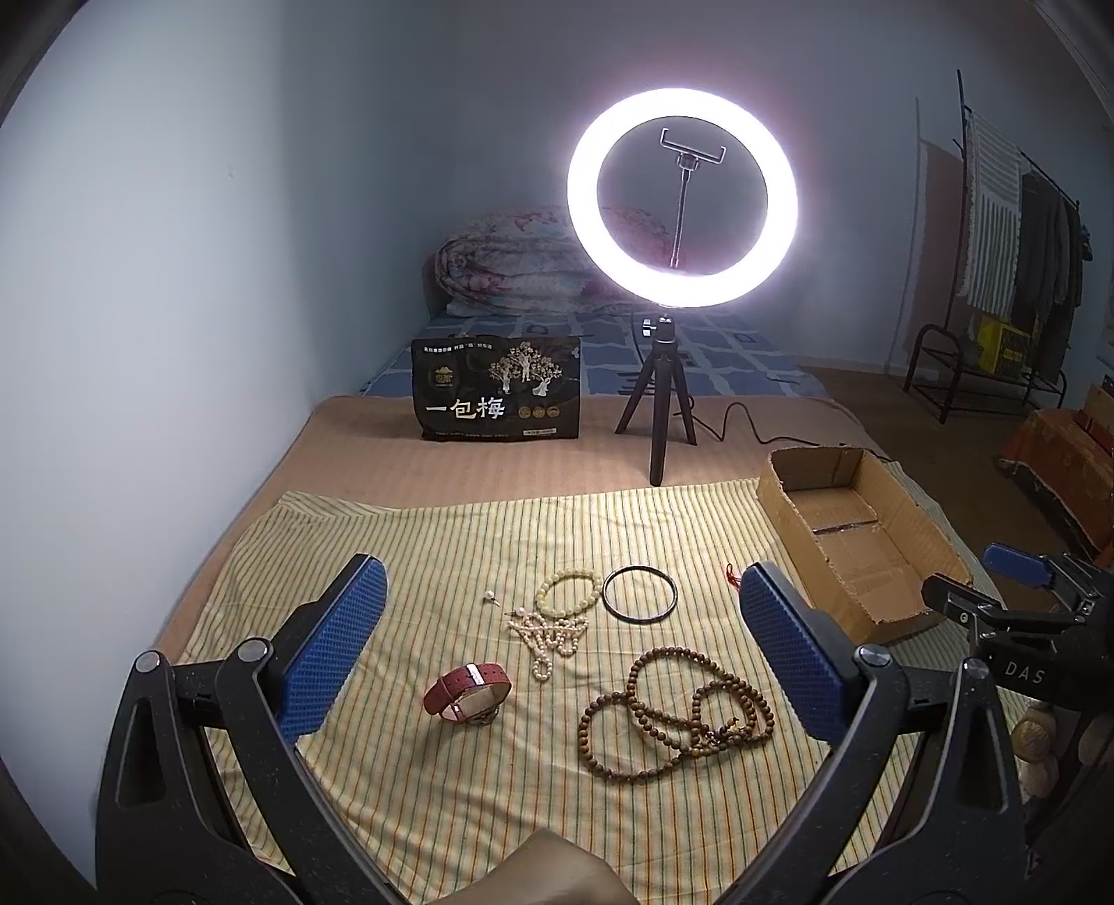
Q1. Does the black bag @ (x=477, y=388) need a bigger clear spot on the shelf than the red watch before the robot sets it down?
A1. yes

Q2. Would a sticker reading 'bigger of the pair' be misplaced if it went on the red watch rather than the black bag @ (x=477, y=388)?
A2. yes

